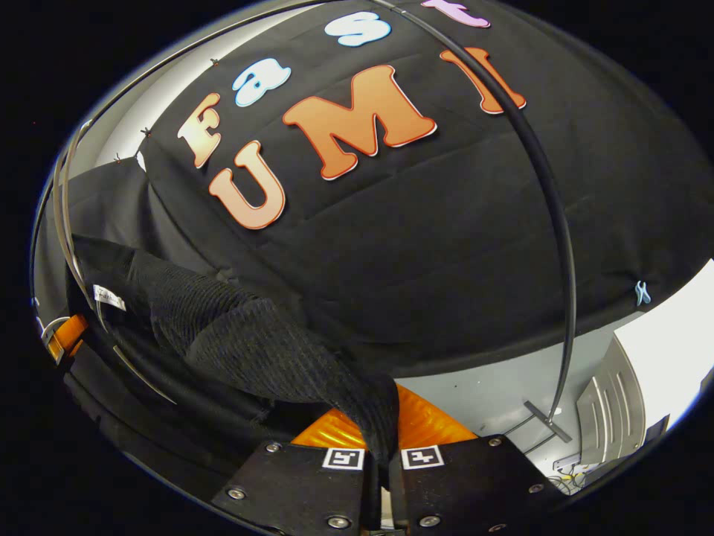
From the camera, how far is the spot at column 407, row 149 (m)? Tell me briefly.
Maybe 0.606m.
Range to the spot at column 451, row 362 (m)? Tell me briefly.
About 1.058m.
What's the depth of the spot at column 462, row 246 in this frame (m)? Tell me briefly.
Approximately 0.729m.
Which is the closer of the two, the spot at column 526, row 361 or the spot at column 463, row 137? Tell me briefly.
Closer: the spot at column 463, row 137
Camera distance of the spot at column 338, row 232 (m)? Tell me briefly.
0.801m.
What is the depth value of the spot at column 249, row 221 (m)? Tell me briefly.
The spot at column 249, row 221 sits about 0.820m away.
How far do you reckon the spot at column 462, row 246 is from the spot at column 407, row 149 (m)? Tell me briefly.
It comes to 0.400m.
